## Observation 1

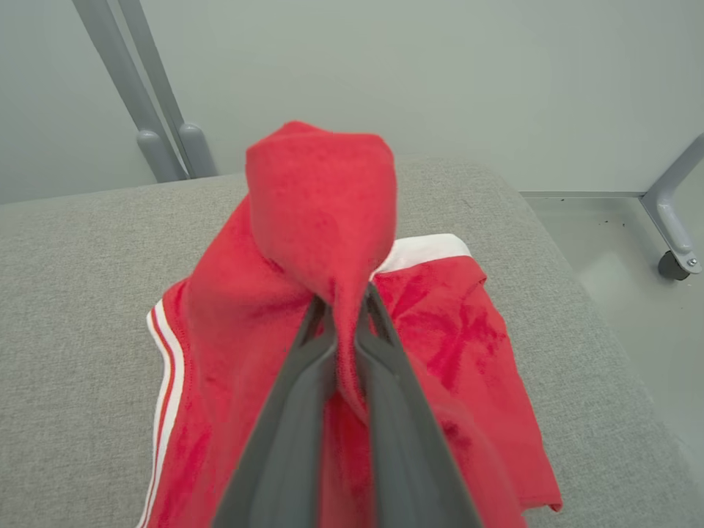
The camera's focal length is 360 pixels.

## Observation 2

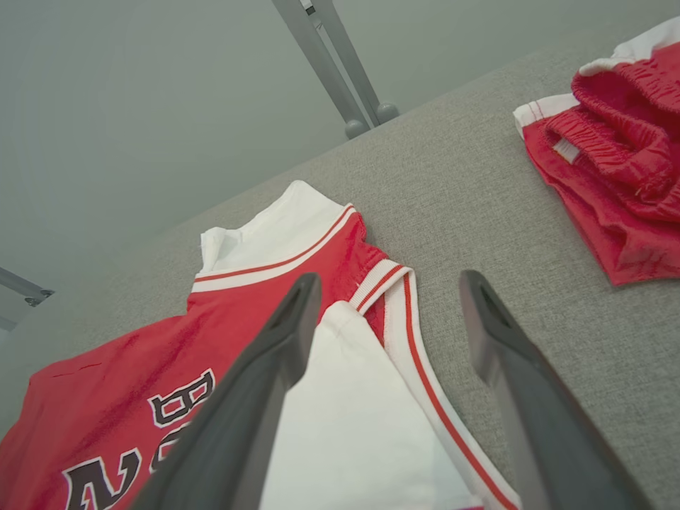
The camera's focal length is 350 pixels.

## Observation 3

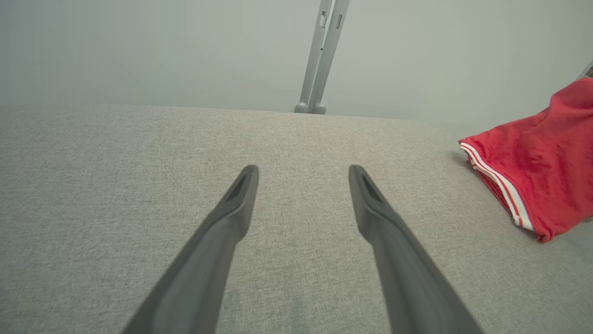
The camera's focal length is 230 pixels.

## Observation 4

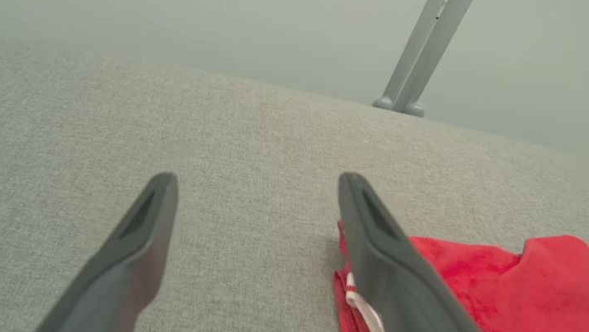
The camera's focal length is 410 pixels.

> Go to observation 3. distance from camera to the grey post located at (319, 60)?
Approximately 66.0cm.
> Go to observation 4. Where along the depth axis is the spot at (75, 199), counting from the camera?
Approximately 25.0cm.
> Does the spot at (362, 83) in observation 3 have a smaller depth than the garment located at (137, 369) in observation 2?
No.
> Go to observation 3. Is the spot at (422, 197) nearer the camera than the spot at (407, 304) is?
No.
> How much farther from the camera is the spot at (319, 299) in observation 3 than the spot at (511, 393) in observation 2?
10.2cm.
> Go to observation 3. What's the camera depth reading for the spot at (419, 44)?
Approximately 68.3cm.
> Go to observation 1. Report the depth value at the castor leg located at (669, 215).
Approximately 81.1cm.
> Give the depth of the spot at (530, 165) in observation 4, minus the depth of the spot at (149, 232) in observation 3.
29.8cm.
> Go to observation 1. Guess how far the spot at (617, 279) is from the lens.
Approximately 81.1cm.
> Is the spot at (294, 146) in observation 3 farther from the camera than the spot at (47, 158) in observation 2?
No.
